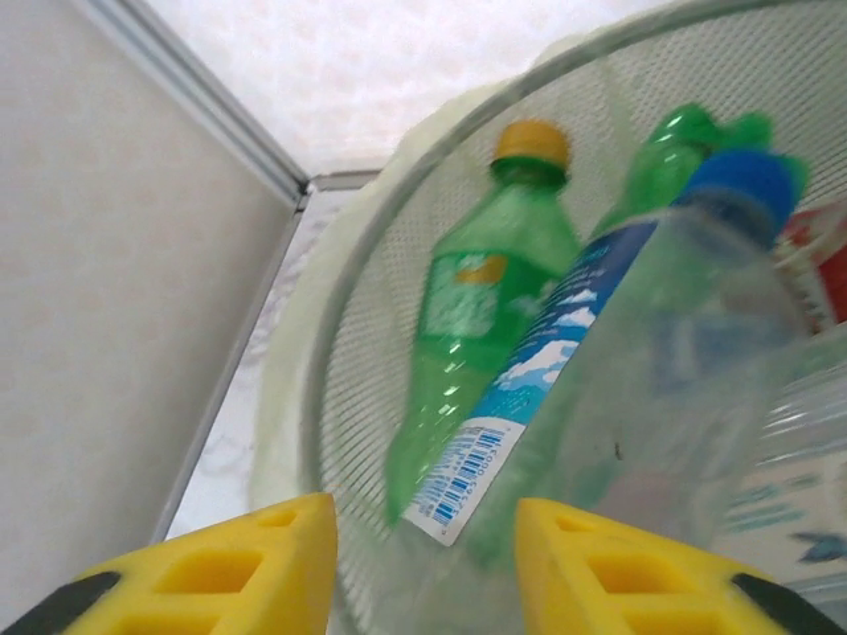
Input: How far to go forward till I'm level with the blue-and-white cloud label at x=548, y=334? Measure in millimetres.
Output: ~60 millimetres.
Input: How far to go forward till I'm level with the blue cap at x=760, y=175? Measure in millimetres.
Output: ~87 millimetres.
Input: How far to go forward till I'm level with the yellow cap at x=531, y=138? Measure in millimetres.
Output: ~131 millimetres.
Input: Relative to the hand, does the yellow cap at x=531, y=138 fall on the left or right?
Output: Right.
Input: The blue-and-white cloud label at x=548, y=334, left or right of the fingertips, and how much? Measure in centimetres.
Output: Right by 3.3 centimetres.
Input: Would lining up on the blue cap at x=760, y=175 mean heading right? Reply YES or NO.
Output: YES.
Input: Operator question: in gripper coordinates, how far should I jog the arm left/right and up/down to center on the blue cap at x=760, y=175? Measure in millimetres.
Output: Right by 97 millimetres, up by 48 millimetres.
